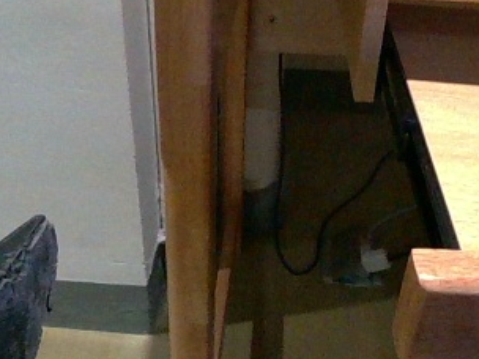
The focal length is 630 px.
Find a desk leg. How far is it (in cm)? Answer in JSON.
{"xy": [183, 10], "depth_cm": 39.3}
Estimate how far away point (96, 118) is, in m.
0.782
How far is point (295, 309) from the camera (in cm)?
105.9
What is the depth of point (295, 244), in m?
1.186
